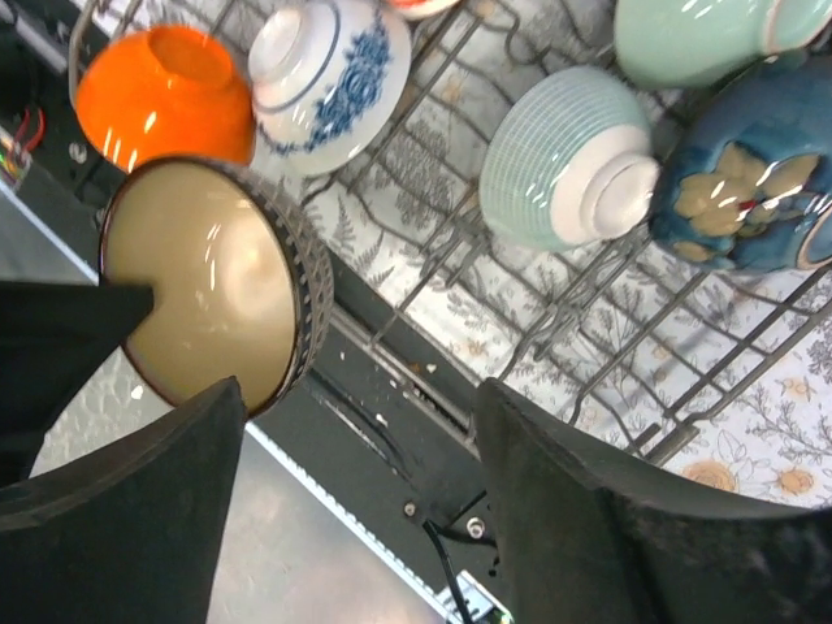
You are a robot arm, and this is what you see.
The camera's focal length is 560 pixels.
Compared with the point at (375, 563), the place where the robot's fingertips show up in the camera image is higher.
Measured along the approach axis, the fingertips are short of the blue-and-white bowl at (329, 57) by 23.4 cm.
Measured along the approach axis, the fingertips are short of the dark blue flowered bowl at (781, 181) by 13.6 cm.
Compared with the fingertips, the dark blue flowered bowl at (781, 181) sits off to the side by 20.0 cm right.
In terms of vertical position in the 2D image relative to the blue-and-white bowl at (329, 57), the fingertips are further down.
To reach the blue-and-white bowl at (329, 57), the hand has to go left.
